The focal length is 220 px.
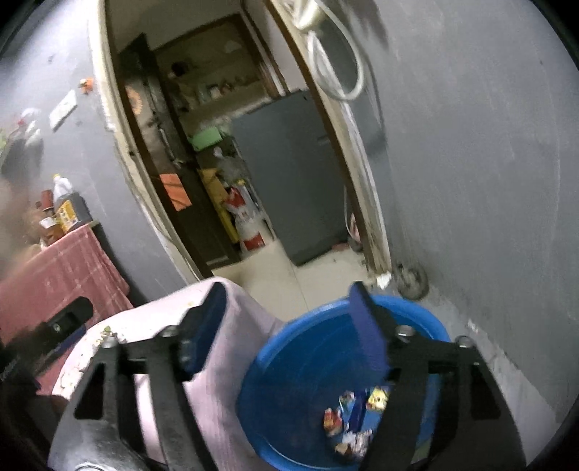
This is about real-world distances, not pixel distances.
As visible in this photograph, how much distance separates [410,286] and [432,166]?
46.4 cm

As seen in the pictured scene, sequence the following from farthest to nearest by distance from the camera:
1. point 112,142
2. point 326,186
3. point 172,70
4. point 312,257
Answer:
point 172,70, point 312,257, point 326,186, point 112,142

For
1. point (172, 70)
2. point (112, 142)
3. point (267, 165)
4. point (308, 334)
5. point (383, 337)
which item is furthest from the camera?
point (172, 70)

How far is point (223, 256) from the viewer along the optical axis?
1.611 m

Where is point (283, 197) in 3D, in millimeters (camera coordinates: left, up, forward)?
(8, 161, 1092)

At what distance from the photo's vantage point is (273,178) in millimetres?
1050

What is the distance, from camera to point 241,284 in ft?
4.454

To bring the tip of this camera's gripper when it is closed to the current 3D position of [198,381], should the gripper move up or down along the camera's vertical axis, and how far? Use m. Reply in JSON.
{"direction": "down", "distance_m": 0.116}

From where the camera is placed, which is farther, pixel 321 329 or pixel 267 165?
pixel 267 165

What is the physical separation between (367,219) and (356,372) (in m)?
0.586

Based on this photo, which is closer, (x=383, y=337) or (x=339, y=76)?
(x=383, y=337)

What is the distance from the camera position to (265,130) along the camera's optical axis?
972mm

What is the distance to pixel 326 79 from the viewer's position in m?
0.600

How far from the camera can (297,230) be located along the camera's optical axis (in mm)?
1166

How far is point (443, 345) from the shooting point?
0.065 meters

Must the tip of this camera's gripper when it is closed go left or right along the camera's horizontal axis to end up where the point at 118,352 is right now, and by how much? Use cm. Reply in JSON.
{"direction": "left", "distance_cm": 6.9}

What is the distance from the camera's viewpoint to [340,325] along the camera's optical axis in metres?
0.334

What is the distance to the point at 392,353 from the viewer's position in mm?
66

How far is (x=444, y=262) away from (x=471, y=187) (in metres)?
0.317

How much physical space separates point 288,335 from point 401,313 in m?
0.176

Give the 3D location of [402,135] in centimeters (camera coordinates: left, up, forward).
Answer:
(-35.9, 28.9, 56.7)

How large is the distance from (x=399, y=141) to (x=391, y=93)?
161 mm

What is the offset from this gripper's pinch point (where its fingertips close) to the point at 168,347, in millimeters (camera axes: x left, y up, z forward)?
(46, -9, -61)

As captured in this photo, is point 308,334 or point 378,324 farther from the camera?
point 308,334

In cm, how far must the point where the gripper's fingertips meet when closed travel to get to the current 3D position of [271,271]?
124.4

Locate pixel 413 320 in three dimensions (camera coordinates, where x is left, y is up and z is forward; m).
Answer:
(-0.170, -0.120, 0.243)

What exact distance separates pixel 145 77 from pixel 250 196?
50.24 inches
